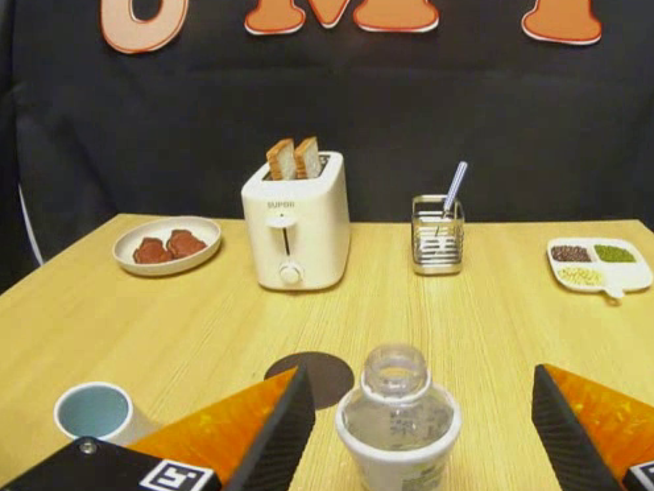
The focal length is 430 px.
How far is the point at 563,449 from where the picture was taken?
0.098m

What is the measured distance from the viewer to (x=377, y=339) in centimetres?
46.9

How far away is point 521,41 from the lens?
593 mm

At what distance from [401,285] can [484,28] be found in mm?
501

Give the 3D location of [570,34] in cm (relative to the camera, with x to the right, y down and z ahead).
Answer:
(39.6, -40.6, 56.1)

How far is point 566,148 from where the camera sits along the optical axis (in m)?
0.656

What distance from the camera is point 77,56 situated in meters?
0.857

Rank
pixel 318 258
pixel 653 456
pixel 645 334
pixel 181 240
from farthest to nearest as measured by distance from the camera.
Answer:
pixel 181 240 → pixel 318 258 → pixel 645 334 → pixel 653 456

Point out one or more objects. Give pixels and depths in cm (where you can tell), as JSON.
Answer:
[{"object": "coaster", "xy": [315, 375]}, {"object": "bottle", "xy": [398, 445], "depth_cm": 17.3}, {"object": "cup", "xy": [96, 412], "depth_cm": 29.3}]

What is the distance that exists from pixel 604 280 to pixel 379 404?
0.464 m

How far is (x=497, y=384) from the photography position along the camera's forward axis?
372mm

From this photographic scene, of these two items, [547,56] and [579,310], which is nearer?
[579,310]

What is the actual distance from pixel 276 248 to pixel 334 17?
1.532ft

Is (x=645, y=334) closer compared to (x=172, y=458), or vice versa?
(x=172, y=458)

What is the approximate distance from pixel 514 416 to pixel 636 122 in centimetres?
63.2

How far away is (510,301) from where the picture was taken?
509 millimetres

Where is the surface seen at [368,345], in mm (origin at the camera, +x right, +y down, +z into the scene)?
(41, 125, 462)

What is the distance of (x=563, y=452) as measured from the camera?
98 millimetres
